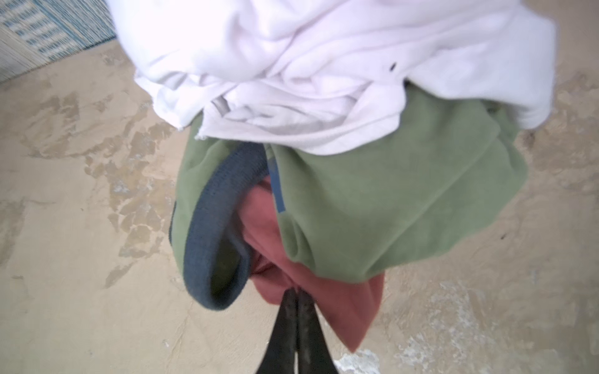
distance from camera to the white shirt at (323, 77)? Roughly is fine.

The range from the camera to the white shirt at (323, 77) is 9 cm.

